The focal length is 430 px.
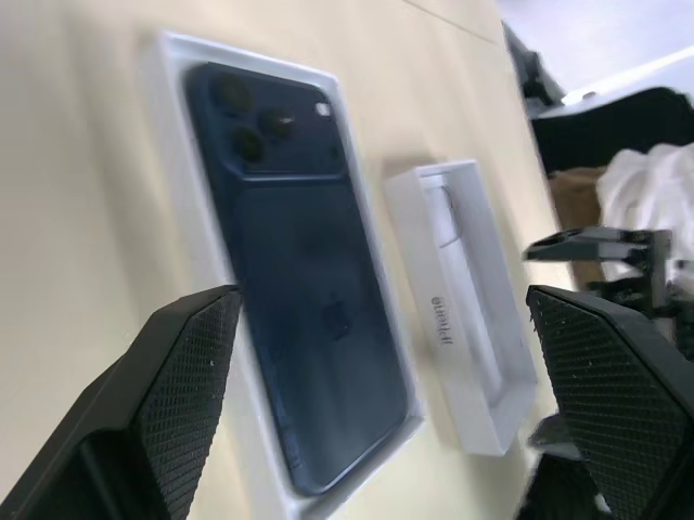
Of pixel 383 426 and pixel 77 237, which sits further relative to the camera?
pixel 383 426

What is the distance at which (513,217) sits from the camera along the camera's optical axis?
0.42 metres

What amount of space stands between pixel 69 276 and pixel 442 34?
1.179 feet

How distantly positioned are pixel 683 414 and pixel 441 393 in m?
0.21

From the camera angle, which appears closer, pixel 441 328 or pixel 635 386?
pixel 635 386

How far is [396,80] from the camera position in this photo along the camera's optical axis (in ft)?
0.93

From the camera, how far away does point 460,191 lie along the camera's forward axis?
0.31 metres

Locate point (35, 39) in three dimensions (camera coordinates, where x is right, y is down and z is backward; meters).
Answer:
(-0.088, -0.063, -0.119)

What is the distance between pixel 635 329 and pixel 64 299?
0.13 metres

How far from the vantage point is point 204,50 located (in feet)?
0.50

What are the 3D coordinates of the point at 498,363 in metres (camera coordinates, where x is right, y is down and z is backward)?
(0.114, 0.076, -0.321)

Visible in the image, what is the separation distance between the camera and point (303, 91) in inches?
7.15

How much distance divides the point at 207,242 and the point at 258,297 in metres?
0.03

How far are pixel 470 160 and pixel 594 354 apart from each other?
0.797ft

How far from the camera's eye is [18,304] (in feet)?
0.35

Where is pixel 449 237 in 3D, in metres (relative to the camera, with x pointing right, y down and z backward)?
(0.071, -0.018, -0.298)

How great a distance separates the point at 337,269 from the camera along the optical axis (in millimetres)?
177

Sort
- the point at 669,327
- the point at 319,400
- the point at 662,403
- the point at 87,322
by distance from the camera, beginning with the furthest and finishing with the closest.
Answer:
the point at 669,327, the point at 319,400, the point at 87,322, the point at 662,403

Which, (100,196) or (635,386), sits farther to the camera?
(100,196)

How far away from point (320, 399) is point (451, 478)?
0.463ft

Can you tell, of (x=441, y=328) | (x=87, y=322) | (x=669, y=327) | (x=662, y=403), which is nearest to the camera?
(x=662, y=403)

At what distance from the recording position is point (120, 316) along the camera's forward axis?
4.90 inches

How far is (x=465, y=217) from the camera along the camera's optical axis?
309 mm
